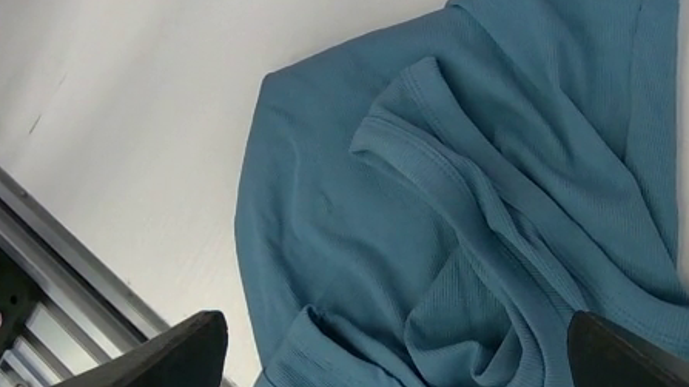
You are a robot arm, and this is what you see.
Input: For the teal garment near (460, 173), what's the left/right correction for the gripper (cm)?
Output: Close to 3.0 centimetres to the right.
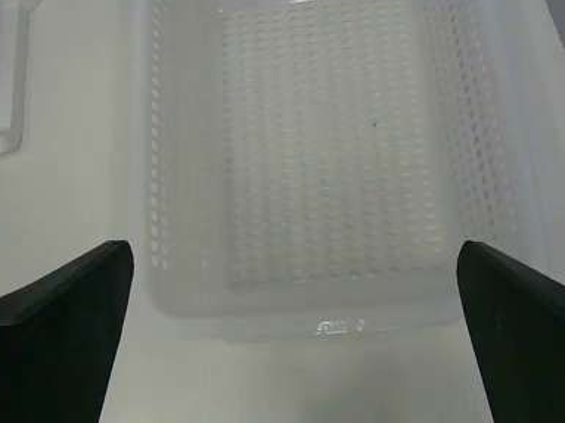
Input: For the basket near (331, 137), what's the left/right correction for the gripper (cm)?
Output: Close to 3.0 centimetres to the right.
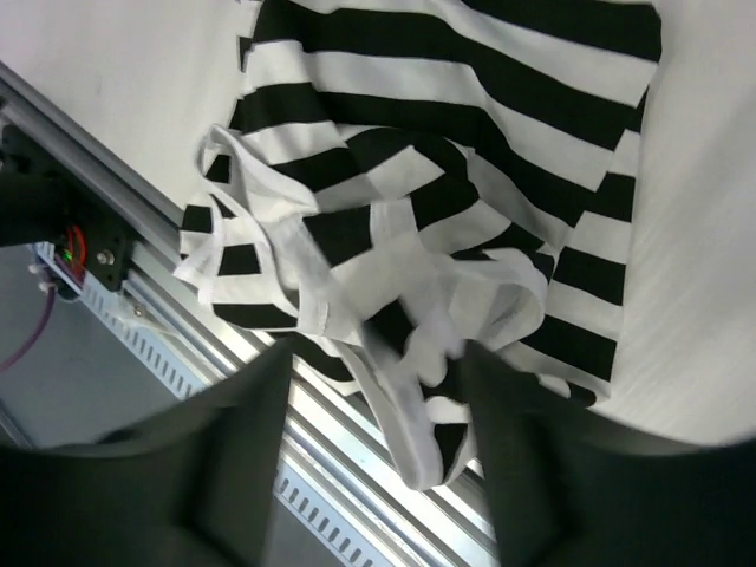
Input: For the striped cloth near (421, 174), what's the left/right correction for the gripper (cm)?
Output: Close to 2.0 centimetres to the right.
